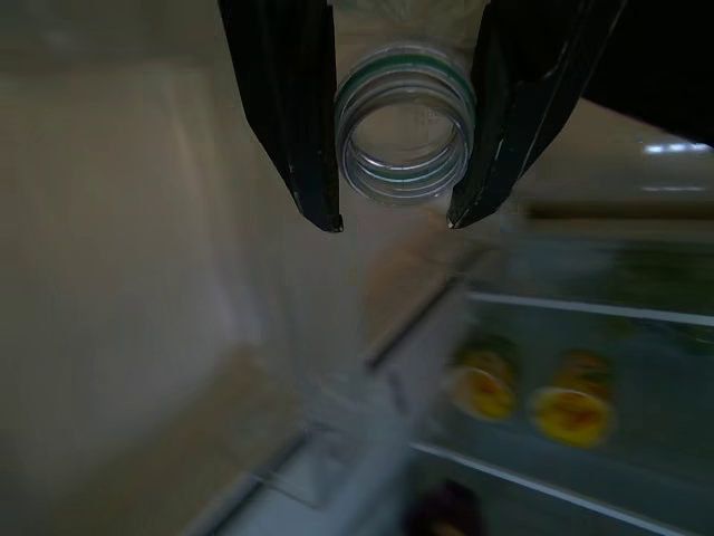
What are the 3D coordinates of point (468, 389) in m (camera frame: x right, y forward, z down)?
(0.158, 0.644, 0.162)

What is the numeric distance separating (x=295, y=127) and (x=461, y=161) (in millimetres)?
36

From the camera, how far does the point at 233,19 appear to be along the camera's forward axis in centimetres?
6.3

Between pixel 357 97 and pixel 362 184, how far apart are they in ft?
0.069

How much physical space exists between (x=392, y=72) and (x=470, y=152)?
0.072 feet

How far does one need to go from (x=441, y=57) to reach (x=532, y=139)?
0.071 feet

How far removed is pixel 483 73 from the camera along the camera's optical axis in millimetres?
77

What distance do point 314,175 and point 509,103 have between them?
0.036 metres

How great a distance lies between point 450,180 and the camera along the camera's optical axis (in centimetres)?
9.5

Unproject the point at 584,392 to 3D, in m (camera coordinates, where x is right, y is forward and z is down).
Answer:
(0.282, 0.554, 0.144)

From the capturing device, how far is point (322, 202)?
91 mm

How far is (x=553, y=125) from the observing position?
0.074 meters

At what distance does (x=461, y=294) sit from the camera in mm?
649

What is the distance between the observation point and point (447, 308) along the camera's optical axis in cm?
61.4

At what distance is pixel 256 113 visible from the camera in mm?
74

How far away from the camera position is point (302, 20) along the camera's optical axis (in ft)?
0.216

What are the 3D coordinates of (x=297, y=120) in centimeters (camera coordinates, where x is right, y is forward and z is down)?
(-1.0, 7.4, -2.6)
